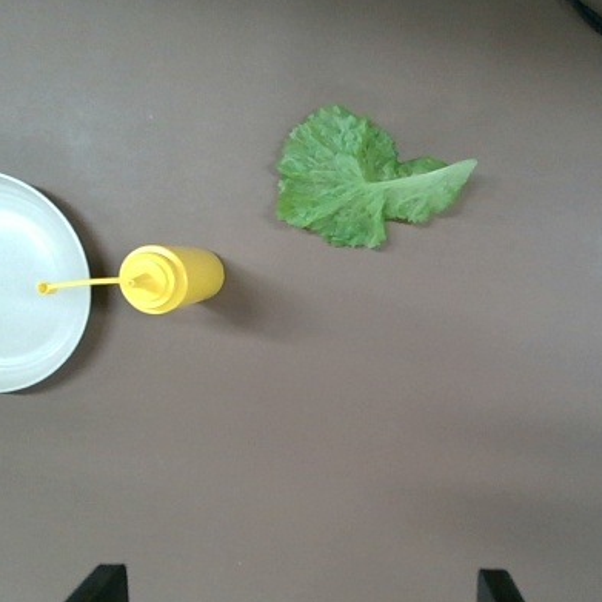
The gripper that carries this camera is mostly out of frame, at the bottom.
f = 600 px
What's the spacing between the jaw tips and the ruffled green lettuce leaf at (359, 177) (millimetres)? Distance is 416 mm.
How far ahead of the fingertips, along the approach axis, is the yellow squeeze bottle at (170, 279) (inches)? Roughly 10.1 in.
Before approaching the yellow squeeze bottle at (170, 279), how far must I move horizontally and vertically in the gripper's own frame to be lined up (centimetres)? Go 10.8 cm left and 9.0 cm up.
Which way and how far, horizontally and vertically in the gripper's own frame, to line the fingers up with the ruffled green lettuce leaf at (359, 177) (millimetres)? Go 25 mm right and 180 mm up.
